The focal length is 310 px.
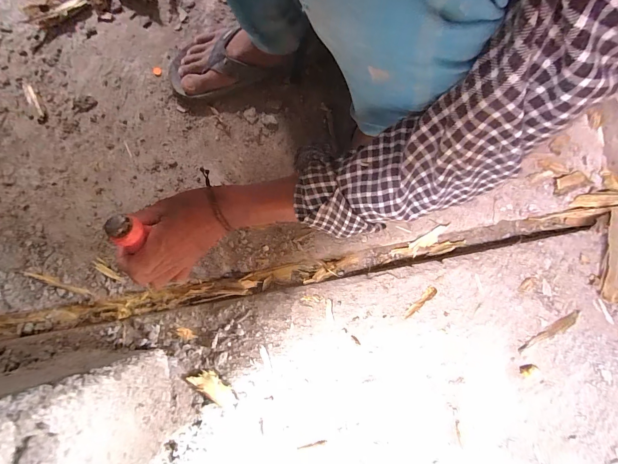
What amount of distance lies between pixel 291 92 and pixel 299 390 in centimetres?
47.8

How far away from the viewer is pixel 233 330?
437mm

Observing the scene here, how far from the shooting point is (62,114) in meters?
0.524

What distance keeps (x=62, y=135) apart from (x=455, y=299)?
687mm

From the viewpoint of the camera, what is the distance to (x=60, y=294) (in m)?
0.462

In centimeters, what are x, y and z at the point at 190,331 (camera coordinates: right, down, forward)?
(-16.9, 14.1, 43.5)

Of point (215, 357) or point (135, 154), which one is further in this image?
point (135, 154)

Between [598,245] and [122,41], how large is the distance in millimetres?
869

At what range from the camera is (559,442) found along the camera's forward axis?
42.2 centimetres

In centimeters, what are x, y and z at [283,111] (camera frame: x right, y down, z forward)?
(-4.4, -20.9, 52.9)

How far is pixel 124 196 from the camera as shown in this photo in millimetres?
499

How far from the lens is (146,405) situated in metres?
0.325

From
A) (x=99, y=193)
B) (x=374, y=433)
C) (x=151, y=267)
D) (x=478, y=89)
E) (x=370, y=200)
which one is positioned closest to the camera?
(x=478, y=89)

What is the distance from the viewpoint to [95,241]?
481 mm

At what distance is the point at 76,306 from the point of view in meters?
0.465

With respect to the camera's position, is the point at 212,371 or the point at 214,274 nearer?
the point at 212,371

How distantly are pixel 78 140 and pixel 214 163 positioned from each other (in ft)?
0.761

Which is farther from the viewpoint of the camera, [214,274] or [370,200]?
[214,274]

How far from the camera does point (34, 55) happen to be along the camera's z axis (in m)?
0.547

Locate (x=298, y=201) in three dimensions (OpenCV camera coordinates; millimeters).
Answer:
(-11, -31, 314)

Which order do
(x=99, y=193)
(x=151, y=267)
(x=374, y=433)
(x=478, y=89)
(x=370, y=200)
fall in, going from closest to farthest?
(x=478, y=89) → (x=370, y=200) → (x=151, y=267) → (x=374, y=433) → (x=99, y=193)

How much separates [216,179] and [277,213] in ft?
0.703

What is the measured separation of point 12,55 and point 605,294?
1.058 meters
